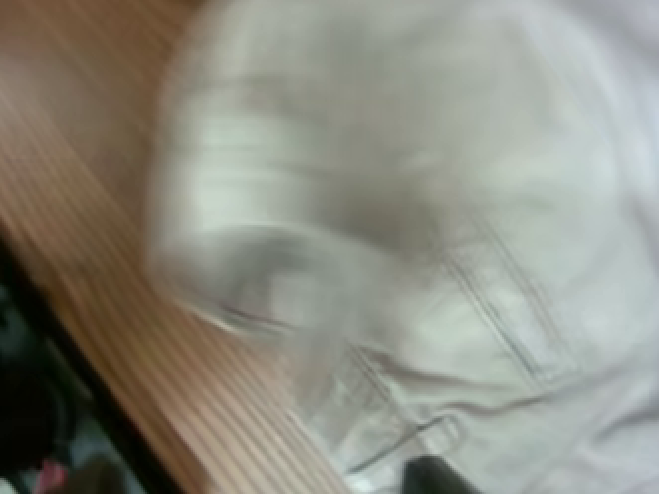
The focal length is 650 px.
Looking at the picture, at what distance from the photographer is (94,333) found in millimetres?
372

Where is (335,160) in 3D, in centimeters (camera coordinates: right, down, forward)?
(0.2, -4.1, 31.2)

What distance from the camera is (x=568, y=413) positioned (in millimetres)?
272

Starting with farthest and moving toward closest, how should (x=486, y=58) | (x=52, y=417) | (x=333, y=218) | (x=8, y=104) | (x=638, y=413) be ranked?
(x=8, y=104)
(x=52, y=417)
(x=333, y=218)
(x=486, y=58)
(x=638, y=413)

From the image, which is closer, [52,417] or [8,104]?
[52,417]

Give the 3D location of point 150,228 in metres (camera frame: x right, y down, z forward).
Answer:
(-0.101, -0.011, 0.355)

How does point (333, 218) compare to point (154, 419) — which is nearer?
point (333, 218)

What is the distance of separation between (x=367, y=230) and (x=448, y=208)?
0.128 feet

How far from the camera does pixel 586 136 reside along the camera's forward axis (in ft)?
0.89

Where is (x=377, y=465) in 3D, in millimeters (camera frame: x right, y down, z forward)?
(21, 101, 303)

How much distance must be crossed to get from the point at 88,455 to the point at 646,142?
30.7 cm

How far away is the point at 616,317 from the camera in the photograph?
0.871 feet

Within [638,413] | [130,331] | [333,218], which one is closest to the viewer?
[638,413]

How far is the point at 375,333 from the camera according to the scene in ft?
1.00

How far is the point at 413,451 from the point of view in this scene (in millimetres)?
296

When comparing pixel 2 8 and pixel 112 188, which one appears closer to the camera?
pixel 112 188

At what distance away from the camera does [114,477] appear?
8.8 centimetres

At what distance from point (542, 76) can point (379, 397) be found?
0.512ft

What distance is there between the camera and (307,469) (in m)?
0.32

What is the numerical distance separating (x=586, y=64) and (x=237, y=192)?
0.553ft

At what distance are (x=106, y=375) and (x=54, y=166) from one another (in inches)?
5.22

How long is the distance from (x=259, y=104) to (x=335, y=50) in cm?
4.7

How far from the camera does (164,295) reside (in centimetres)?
35.1
